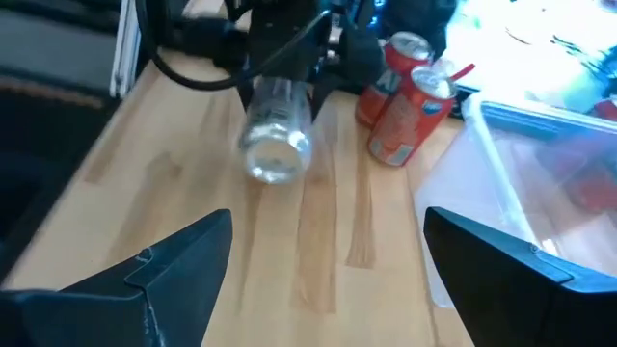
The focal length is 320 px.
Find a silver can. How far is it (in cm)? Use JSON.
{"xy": [275, 139], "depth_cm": 25.7}
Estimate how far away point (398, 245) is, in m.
0.35
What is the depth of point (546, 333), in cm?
6.1
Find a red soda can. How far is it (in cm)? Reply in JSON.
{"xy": [408, 51], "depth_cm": 37.0}
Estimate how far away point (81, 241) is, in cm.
27.8
